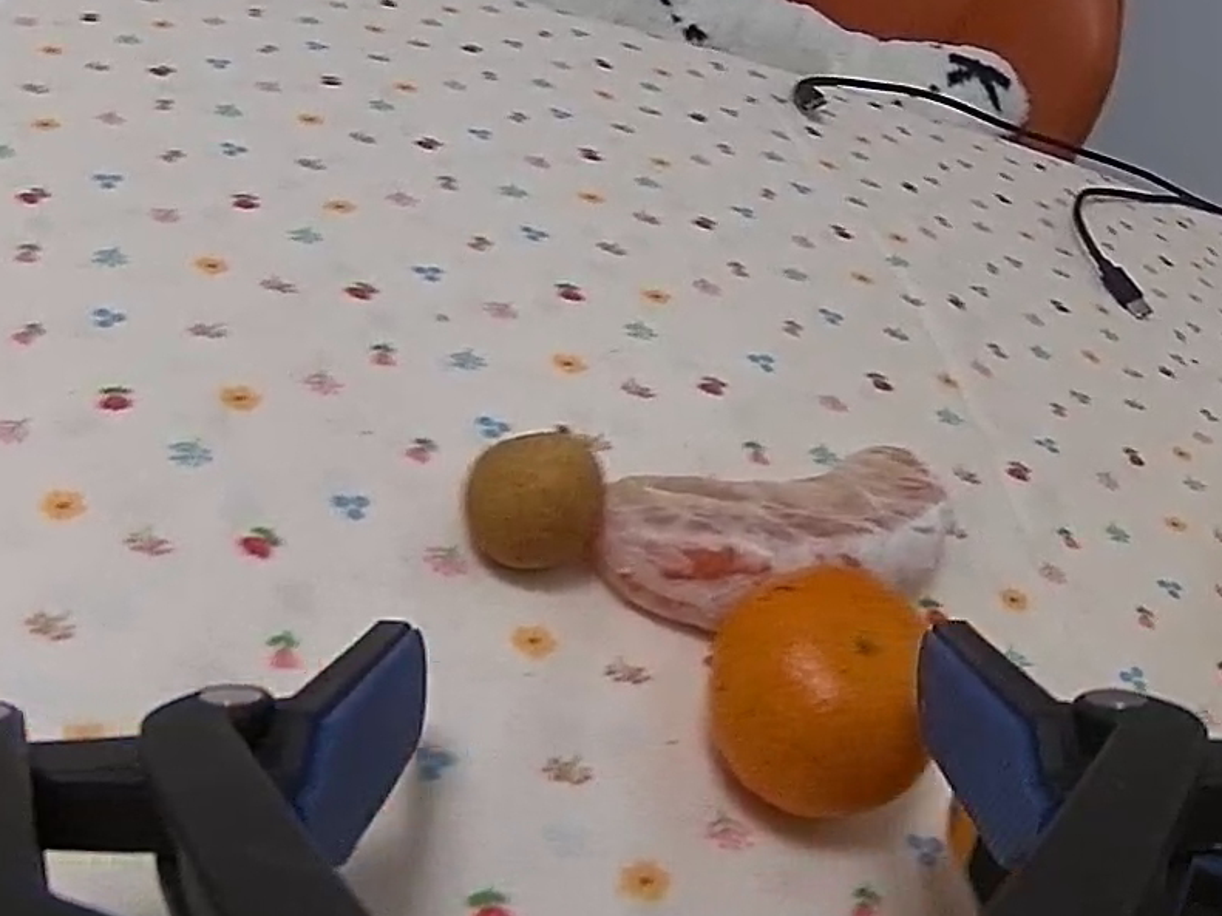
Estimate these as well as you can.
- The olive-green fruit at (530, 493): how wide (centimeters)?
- 2.5 cm
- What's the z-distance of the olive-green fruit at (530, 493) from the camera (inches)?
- 7.9 in
